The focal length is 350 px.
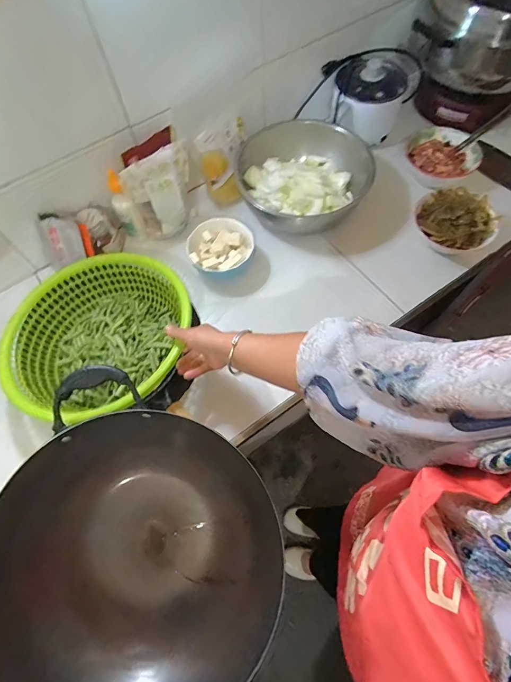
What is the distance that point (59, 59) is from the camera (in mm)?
580

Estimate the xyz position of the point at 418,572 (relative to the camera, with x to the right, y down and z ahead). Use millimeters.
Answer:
(117, 167, 251)

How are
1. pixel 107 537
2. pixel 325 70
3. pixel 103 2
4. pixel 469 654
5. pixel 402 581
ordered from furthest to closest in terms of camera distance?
pixel 325 70 → pixel 103 2 → pixel 107 537 → pixel 402 581 → pixel 469 654

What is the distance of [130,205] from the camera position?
0.743 metres

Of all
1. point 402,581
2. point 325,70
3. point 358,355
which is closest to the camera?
point 402,581

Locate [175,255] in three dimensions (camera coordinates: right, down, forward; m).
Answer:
(-0.180, -0.192, 0.800)

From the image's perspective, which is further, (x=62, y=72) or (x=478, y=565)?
(x=62, y=72)

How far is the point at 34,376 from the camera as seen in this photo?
663mm

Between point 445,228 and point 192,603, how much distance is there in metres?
0.790

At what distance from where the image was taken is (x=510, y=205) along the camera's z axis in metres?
0.864

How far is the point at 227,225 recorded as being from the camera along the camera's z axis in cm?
76.9

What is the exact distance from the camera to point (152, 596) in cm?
46.0

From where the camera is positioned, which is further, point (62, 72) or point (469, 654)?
point (62, 72)

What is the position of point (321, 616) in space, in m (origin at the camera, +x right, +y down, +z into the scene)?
(0.212, 0.881, 1.111)

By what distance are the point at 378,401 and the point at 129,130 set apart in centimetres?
71.2

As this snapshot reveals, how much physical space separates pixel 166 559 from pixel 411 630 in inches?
13.59

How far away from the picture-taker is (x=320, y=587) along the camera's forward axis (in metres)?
1.124

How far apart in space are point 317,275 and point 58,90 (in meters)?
0.582

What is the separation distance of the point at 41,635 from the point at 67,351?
0.487 meters

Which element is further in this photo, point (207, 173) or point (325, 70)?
point (325, 70)

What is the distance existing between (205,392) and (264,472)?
0.721m

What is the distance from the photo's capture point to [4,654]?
14.66 inches

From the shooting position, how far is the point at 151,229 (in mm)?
816
